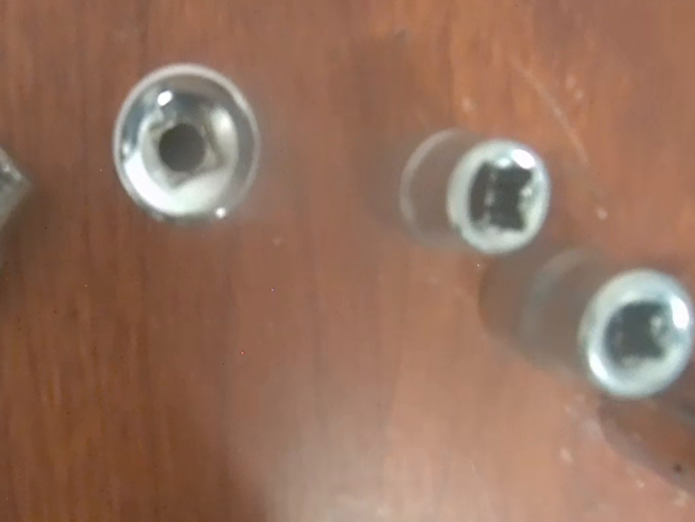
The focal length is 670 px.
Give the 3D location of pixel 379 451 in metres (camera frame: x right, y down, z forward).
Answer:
(0.004, 0.029, 0.110)

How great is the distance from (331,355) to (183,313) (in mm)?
24

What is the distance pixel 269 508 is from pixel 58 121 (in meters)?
0.06

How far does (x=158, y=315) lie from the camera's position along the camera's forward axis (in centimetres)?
9.5

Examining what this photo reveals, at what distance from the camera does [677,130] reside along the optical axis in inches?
4.69

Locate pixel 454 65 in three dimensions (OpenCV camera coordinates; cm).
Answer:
(1.5, -2.7, 10.5)

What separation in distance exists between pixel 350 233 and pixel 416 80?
0.02 metres

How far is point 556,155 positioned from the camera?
0.11 metres

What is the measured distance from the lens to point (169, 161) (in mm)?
76

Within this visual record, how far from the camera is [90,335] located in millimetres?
92

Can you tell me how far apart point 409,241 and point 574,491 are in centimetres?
5.1

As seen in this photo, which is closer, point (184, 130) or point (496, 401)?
point (184, 130)

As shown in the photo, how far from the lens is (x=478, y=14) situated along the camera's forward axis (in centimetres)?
10.5

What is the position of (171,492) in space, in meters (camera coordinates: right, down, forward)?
(-0.028, 0.034, 0.099)

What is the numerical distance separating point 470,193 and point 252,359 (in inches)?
1.54

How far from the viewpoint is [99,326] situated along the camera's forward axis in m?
0.09

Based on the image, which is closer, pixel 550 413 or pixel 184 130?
pixel 184 130

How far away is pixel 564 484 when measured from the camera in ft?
0.40

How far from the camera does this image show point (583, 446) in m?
0.12
